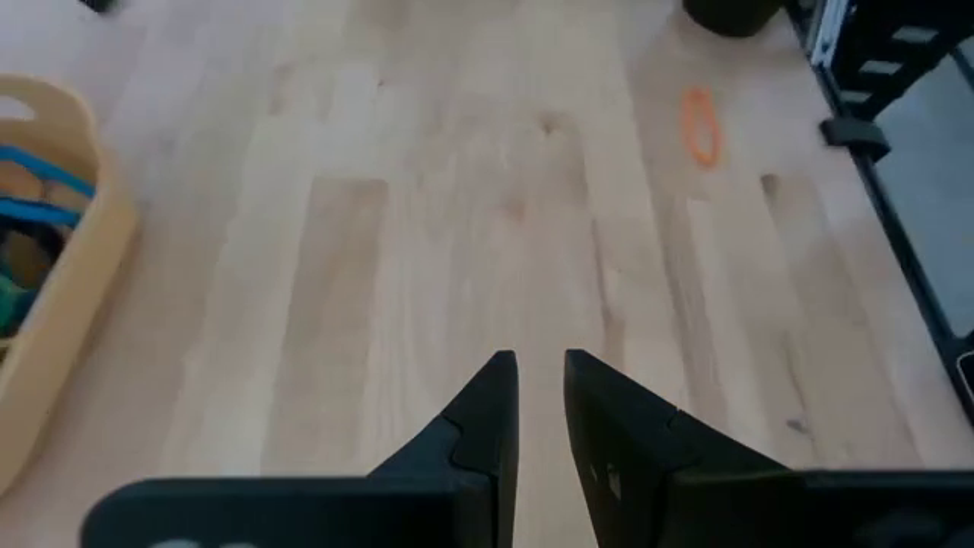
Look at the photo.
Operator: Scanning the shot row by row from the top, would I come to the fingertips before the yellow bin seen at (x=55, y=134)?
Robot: no
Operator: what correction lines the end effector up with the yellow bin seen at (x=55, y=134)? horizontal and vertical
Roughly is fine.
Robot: 0.24 meters left, 0.04 meters up
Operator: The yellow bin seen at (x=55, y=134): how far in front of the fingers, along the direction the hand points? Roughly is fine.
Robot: 0.17 meters
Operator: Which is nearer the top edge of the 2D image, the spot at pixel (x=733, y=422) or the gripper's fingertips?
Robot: the gripper's fingertips
